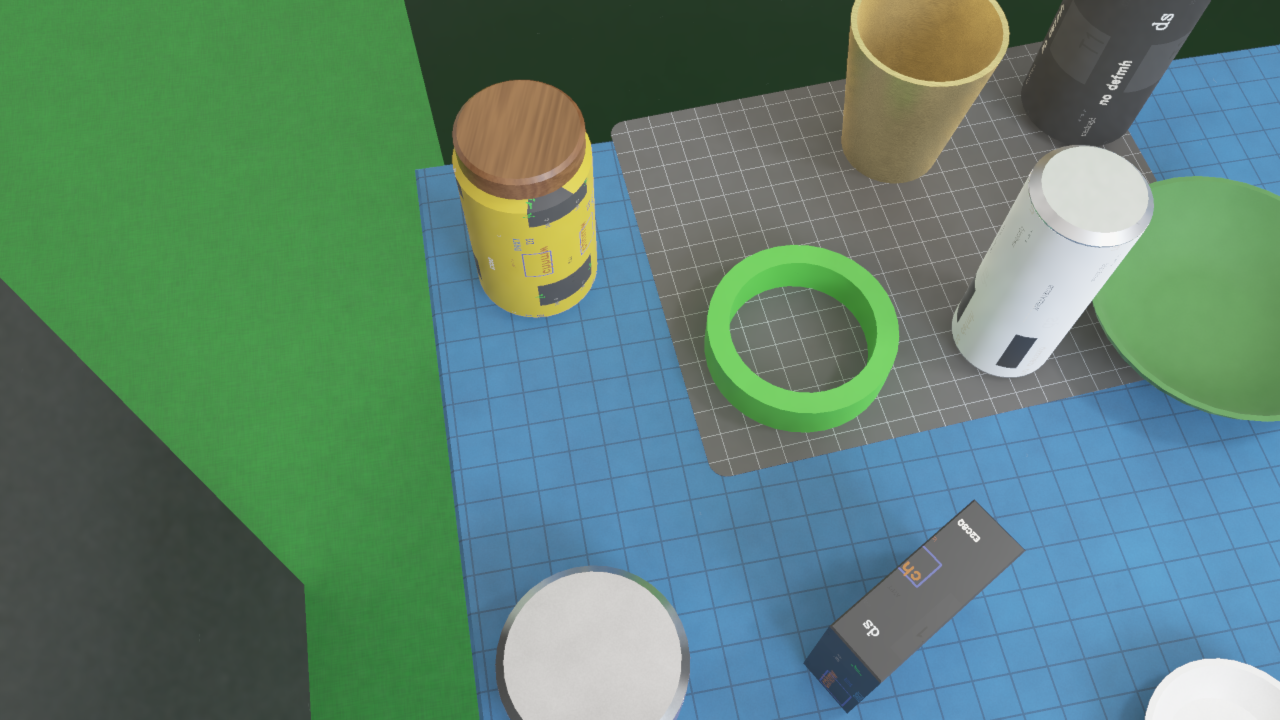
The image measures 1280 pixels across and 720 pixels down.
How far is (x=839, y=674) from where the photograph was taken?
0.468 metres

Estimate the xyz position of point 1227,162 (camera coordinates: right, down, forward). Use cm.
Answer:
(34.5, -11.6, 63.9)

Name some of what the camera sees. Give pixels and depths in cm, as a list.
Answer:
- cup [905, 109]: 55.9 cm
- bowl [1203, 298]: 59.1 cm

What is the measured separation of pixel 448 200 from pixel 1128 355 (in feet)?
1.218

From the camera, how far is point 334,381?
1412 mm

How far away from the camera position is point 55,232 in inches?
59.50

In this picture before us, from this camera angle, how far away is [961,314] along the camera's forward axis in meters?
0.563

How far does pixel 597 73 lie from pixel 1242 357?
2.154ft

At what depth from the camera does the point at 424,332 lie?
4.744ft

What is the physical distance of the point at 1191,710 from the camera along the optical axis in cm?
49.4

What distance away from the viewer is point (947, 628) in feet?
1.685

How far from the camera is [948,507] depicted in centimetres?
54.1

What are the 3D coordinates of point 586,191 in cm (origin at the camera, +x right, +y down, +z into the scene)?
(-2.5, -7.9, 51.2)

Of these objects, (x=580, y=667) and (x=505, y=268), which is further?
(x=505, y=268)

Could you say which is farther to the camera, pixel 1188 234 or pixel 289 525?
pixel 289 525

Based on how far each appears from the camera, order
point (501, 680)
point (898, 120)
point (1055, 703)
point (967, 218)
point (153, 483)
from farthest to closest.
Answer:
point (153, 483)
point (967, 218)
point (898, 120)
point (1055, 703)
point (501, 680)

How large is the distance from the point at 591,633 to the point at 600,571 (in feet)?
0.092

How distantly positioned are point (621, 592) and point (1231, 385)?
0.340 metres
